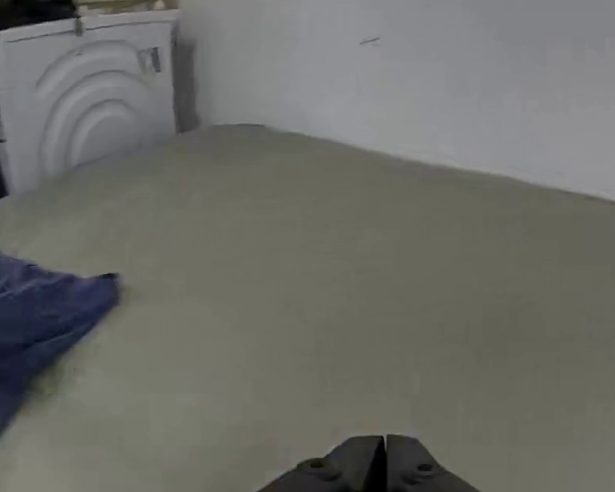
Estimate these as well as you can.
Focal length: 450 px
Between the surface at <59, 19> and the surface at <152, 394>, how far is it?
1007 mm

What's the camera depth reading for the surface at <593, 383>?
356 mm

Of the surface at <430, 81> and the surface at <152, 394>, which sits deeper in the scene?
The surface at <430, 81>

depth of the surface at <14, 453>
310 mm

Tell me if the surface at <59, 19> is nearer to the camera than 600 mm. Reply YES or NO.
NO

